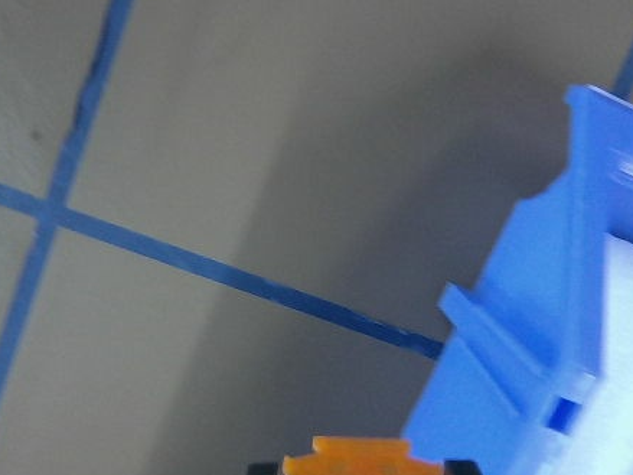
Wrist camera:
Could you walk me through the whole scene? A plain grey surface is marked with blue lines, two of which cross on the left. A blue plastic object with a pale interior stands on the right, casting a soft shadow across the surface. An orange piece pokes in at the bottom edge, probably part of the gripper, and the picture is a little blurry.
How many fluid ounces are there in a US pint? There are 16 US fluid ounces in a US pint.
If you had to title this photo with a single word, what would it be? Crossing
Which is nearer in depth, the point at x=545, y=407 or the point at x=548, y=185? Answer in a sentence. Pretty sure it's the point at x=545, y=407.
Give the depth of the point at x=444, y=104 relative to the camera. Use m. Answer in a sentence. Its depth is about 0.323 meters.
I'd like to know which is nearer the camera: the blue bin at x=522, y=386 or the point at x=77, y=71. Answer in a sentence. The blue bin at x=522, y=386 is in front.
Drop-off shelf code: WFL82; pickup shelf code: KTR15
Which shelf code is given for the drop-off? The drop-off shelf code is WFL82.
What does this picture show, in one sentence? It shows a slightly blurry view of a grey surface with blue lines on it, a blue plastic object at the right and an orange part at the bottom edge.
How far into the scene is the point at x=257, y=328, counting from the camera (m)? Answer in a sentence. The point at x=257, y=328 sits about 0.339 meters away.
